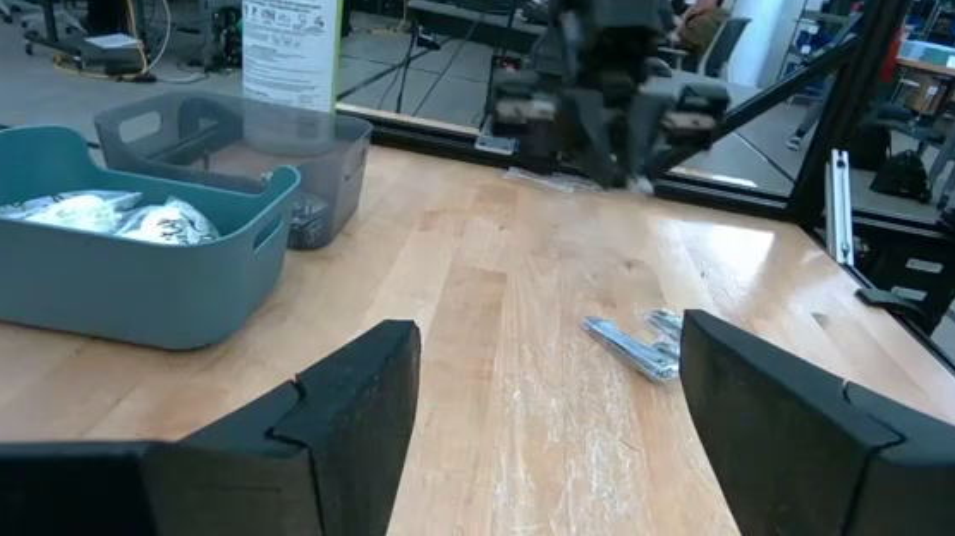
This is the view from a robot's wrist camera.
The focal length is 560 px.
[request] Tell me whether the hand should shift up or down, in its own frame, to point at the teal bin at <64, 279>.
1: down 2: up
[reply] 1
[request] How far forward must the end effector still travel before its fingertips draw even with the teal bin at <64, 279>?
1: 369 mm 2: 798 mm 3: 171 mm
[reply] 3
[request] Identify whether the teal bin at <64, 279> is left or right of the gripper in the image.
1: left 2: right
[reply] 1
